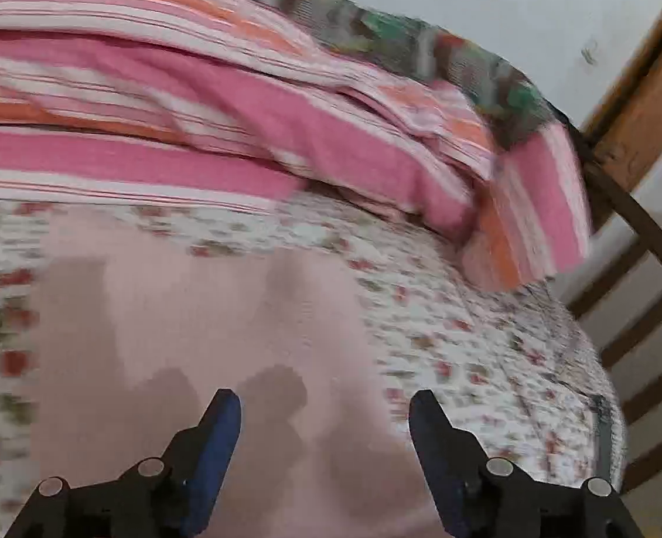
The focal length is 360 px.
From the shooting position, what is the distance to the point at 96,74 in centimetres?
27.4

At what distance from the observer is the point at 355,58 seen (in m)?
0.495

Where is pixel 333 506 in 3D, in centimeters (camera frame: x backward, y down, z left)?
(-18.0, 13.9, -0.2)

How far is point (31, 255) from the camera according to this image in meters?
0.204

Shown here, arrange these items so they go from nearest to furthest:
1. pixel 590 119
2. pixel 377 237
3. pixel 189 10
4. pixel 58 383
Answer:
pixel 58 383 → pixel 189 10 → pixel 377 237 → pixel 590 119

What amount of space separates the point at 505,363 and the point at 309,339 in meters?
0.281

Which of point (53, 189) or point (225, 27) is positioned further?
point (225, 27)

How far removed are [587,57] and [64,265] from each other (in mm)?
1489

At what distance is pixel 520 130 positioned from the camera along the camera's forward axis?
0.519m

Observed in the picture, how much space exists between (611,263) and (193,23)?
760mm

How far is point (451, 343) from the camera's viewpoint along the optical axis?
380 mm

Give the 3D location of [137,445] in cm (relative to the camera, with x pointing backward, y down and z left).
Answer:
(-15.4, 9.1, 10.3)

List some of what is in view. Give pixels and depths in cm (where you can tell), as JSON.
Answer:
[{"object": "pale pink knitted garment", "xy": [225, 309], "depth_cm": 26.0}, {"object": "wooden door", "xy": [653, 92]}]

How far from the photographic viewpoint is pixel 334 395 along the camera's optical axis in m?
0.248

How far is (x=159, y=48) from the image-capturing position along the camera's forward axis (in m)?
0.292

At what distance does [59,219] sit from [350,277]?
0.956 ft

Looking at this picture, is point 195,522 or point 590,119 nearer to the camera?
point 195,522

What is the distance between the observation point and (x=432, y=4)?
59.1 cm
